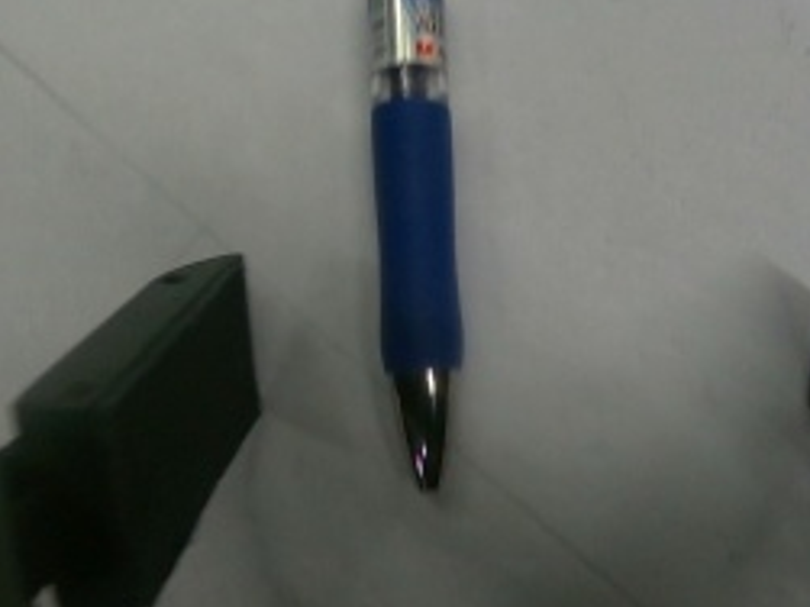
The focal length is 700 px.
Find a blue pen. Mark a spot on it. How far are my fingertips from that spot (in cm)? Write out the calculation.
Where the fingertips would meet: at (525, 292), depth: about 11.2 cm
Blue pen: at (414, 198), depth: about 10.0 cm
Ahead = object depth - fingertip depth = 10.0 - 11.2 = -1.2 cm
Right of the fingertips: about -1.7 cm
Down from the fingertips: about -1.4 cm
Distance = sqrt(ahead^2 + right^2 + down^2) = sqrt((-1.2)^2 + (-1.7)^2 + (-1.4)^2) = 2.5 cm
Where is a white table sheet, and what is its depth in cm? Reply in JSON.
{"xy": [792, 59], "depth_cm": 11.1}
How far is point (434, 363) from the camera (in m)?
0.098
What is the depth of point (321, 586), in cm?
10.1
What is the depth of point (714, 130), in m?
0.109
